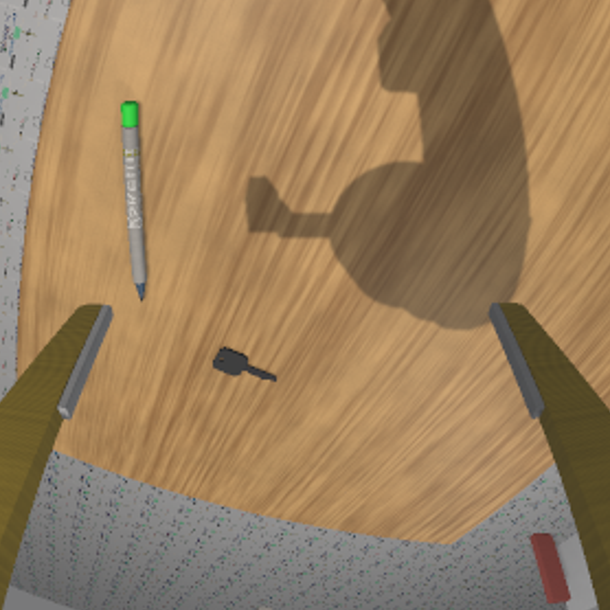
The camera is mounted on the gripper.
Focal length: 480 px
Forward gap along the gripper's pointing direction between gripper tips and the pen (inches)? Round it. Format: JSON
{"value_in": 6}
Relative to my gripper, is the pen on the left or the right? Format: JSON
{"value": "left"}
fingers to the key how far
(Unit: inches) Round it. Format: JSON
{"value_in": 10}
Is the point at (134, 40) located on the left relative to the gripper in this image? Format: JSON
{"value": true}
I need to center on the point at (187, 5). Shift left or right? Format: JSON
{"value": "left"}
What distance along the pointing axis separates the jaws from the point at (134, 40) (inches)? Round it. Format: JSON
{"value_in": 7}
